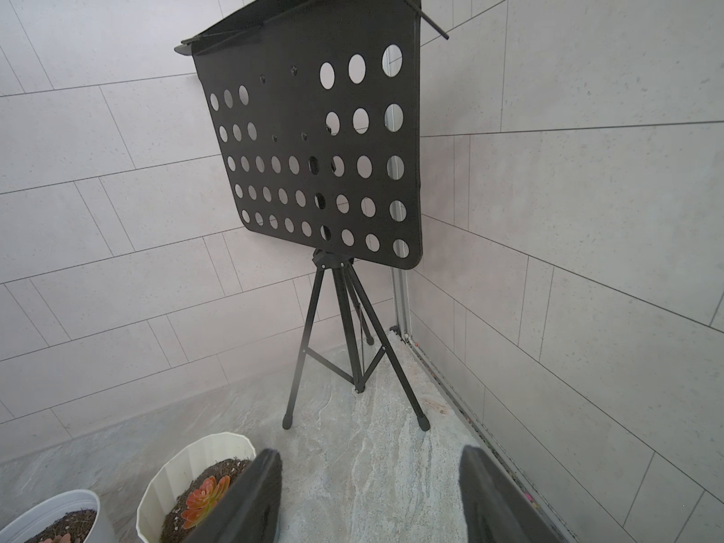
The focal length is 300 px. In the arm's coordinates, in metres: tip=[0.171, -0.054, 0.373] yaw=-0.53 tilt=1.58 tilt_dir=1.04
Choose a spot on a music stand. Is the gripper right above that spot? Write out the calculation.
Music stand: pixel (307, 69)
Going straight down, the gripper lands: below the image
Offset right in the image ≈ -0.051 m
Offset up in the image ≈ 0.350 m
Image right, in the arm's axes = (cos(yaw), sin(yaw)) = (cos(-0.53), sin(-0.53)) = (0.863, -0.506)
Image up, in the arm's axes = (-sin(yaw), cos(yaw)) = (0.506, 0.863)
Move = offset right * image right + offset up * image up = -0.051 * (0.863, -0.506) + 0.350 * (0.506, 0.863) = (0.133, 0.328) m
Target = tip + move = (0.171, -0.054) + (0.133, 0.328) = (0.304, 0.274) m
Length of the move = sqrt(0.133^2 + 0.328^2) = 0.354 m
Lined up (within 0.02 m)? 0.354 >= 0.02, so no
